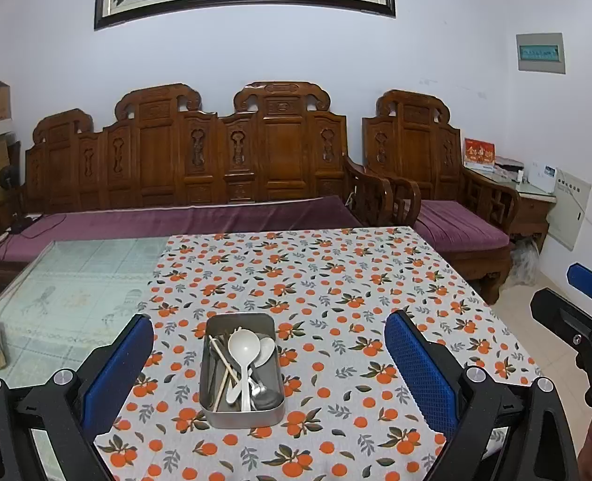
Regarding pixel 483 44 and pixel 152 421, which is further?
pixel 483 44

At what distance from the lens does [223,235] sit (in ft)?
2.988

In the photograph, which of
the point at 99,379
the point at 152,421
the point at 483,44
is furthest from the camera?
the point at 483,44

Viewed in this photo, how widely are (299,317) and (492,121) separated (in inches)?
78.43

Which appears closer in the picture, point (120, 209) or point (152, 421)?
point (152, 421)

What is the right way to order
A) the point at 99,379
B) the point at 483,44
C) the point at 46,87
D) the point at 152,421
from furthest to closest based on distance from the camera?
the point at 483,44, the point at 46,87, the point at 152,421, the point at 99,379

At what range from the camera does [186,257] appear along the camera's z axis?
0.784m

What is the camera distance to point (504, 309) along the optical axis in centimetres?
130.9

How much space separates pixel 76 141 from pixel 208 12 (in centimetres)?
110.0

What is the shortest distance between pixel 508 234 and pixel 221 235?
1424 mm

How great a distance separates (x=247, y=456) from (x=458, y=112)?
80.10 inches

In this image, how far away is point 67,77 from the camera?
1155 millimetres

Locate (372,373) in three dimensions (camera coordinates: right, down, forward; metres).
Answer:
(0.139, 0.234, 0.458)

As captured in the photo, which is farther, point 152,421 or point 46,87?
point 46,87

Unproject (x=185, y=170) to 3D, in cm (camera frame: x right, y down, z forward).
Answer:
(-59.3, -37.9, 145.3)

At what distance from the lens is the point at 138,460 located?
27.3 cm

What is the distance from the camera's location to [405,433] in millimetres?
345

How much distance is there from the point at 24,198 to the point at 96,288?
152.8 cm

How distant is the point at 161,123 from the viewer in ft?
4.501

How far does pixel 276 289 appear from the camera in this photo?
0.674m

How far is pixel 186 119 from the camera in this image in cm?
139.2

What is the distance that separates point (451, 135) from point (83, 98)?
2.330 meters

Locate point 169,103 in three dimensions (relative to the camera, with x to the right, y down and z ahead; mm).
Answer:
(-683, -756, 1342)
